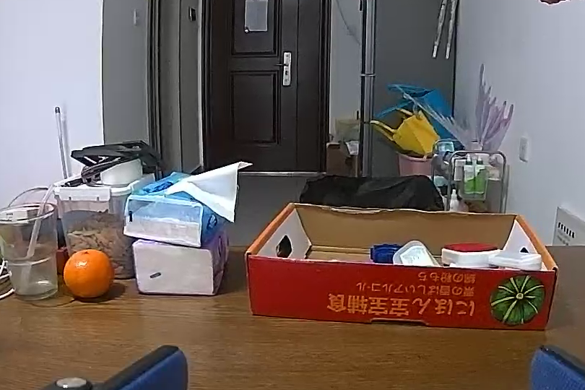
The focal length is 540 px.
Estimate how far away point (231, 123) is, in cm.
491.0
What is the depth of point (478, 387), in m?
0.46
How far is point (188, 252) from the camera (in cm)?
61.2
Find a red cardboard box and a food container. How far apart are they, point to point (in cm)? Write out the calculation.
Red cardboard box: at (309, 269), depth ≈ 56.1 cm
Food container: at (92, 209), depth ≈ 63.2 cm
Offset in the image plane ≈ 29.5 cm
Depth offset = 63.2 − 56.1 = 7.1 cm
Total distance = √(offset in the image plane² + depth offset²) = √(29.5² + 7.1²) = 30.3 cm
